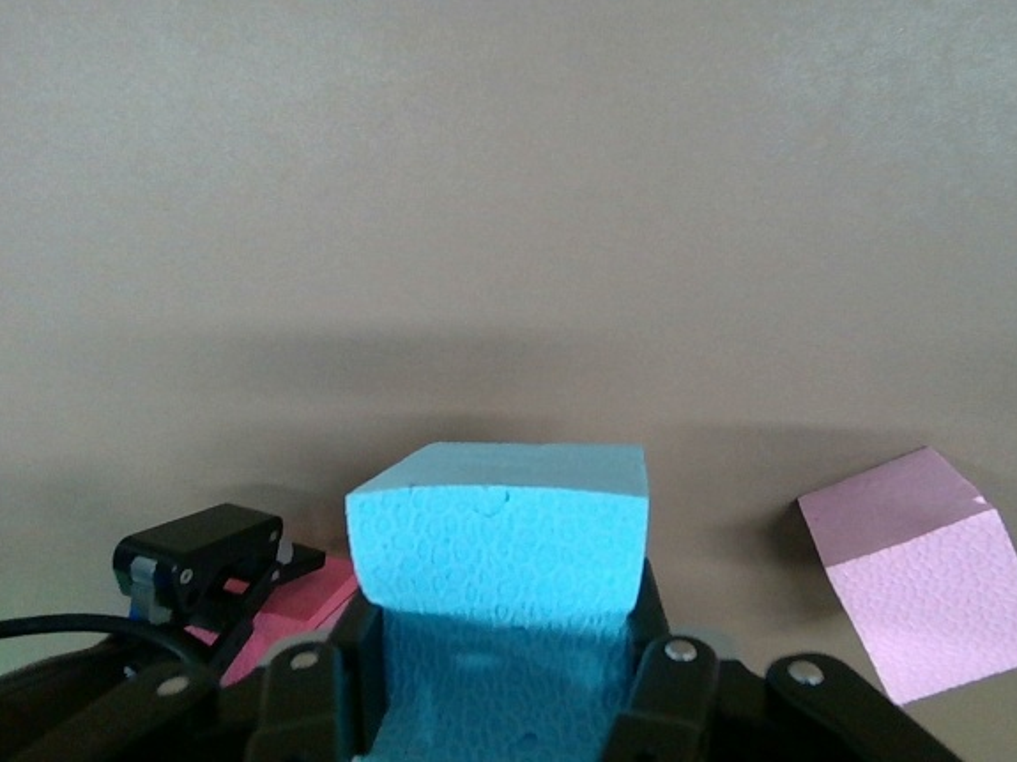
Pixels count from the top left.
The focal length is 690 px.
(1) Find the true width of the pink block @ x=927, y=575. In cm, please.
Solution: Approx. 6 cm.
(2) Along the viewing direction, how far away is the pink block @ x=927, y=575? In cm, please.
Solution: Approx. 23 cm.
